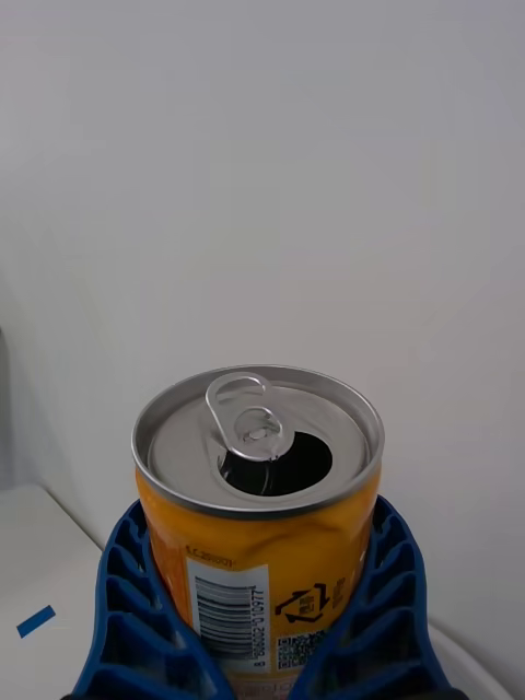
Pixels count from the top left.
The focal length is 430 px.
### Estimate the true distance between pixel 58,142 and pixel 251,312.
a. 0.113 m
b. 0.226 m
b

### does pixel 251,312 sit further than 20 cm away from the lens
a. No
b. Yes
b

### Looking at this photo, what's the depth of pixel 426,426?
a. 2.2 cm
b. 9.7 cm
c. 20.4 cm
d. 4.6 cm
c

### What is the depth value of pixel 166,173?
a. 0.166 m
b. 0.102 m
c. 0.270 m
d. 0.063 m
c

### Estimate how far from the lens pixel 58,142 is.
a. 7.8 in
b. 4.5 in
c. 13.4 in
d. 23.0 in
c

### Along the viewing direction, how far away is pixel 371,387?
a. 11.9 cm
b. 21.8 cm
b

